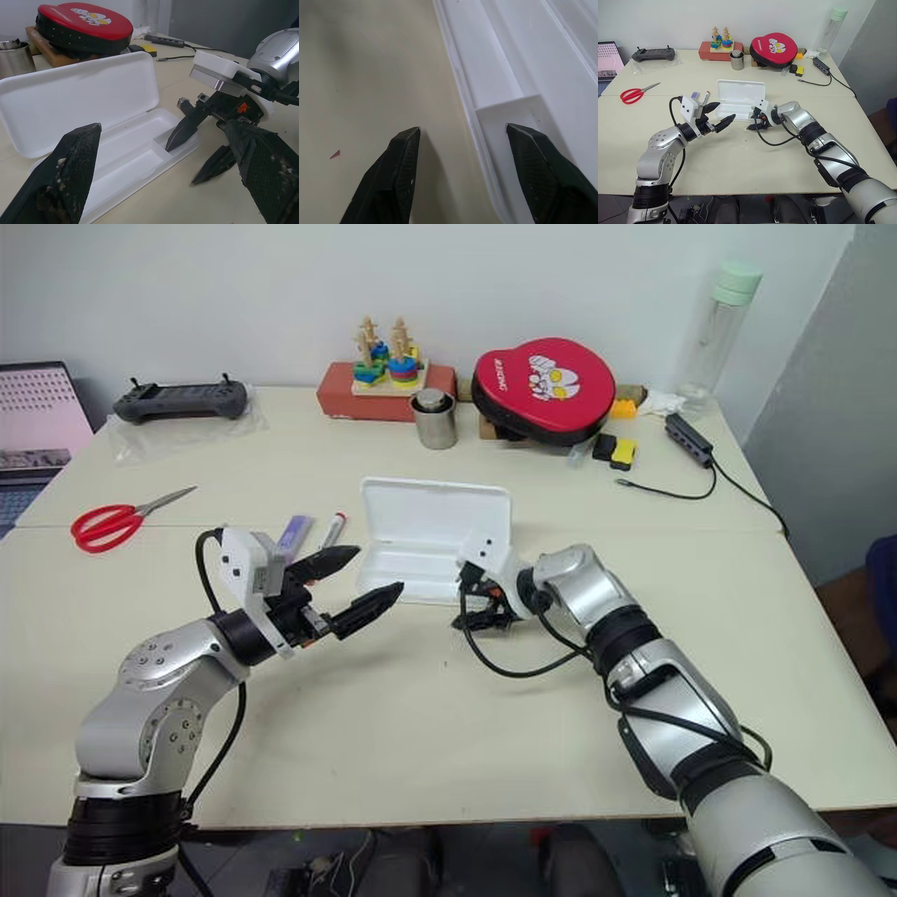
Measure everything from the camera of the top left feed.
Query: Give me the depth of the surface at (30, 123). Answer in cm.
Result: about 20.6 cm
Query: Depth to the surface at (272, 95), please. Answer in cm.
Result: about 14.9 cm
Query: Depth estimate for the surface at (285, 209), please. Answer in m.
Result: about 0.060 m
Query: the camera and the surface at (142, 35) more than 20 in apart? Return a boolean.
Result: true
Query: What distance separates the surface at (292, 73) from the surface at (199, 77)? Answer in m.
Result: about 0.100 m
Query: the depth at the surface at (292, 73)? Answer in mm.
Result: about 187 mm
